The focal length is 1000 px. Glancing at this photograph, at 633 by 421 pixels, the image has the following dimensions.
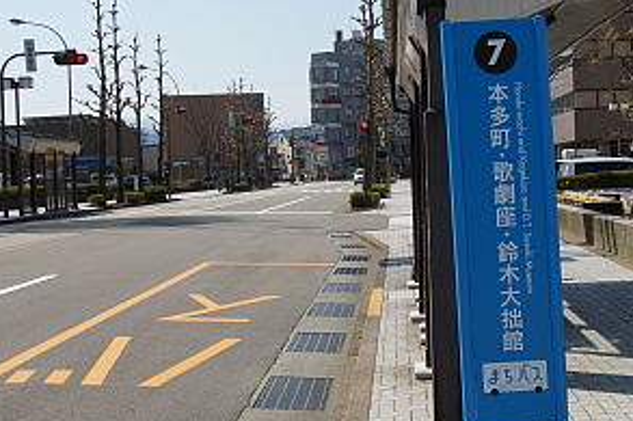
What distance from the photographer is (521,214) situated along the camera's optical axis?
4.43 m

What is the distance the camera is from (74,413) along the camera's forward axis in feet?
24.0

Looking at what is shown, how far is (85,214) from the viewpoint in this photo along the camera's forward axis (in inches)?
1828

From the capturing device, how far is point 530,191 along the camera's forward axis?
4.41 m

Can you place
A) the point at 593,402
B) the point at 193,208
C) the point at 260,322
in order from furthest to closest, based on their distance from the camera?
the point at 193,208, the point at 260,322, the point at 593,402

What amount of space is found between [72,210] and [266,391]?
41.1 metres

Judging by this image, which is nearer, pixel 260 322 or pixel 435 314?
pixel 435 314

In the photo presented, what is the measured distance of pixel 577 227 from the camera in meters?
20.3

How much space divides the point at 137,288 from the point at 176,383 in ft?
21.2

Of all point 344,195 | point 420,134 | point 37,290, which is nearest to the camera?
point 420,134

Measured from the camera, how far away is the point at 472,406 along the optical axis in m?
4.36

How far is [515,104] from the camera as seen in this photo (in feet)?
14.6

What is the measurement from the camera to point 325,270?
1727cm

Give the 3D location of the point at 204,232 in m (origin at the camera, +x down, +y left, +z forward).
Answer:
(0.59, 3.09, 27.68)

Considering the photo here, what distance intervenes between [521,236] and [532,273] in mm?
169

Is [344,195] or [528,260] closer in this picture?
[528,260]

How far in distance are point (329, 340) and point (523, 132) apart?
6.35 meters

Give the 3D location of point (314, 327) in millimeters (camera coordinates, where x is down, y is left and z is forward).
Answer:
(1319, 21, 11336)

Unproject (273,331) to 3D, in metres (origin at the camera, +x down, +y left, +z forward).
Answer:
(1.33, 0.47, 11.02)

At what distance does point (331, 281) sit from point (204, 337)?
5297 mm

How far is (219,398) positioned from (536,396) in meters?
3.95

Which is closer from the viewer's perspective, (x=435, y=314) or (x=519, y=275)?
(x=519, y=275)

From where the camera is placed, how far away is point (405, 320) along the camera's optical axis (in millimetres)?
11026
